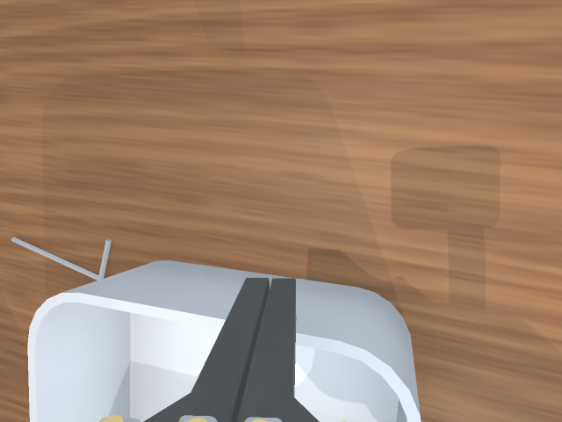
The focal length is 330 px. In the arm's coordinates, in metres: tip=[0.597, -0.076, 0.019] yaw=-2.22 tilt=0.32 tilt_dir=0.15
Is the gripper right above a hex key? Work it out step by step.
Hex key: at (69, 264)
Spot straight below the gripper: (314, 257)
Error right in the picture ≈ -0.168 m
Error up in the picture ≈ -0.015 m
Picture right, in the arm's axes = (cos(yaw), sin(yaw)) = (cos(-2.22), sin(-2.22)) = (-0.605, -0.797)
Picture up, in the arm's axes = (-sin(yaw), cos(yaw)) = (0.797, -0.605)
Move = error right × picture right + error up × picture up = -0.168 × (-0.605, -0.797) + (-0.015) × (0.797, -0.605) = (0.090, 0.143) m
New position = tip + move = (0.597, -0.076) + (0.090, 0.143) = (0.687, 0.067) m
Distance to move = √(0.090² + 0.143²) = 0.169 m
Lined up (within 0.02 m)? 0.169 ≥ 0.02, so no
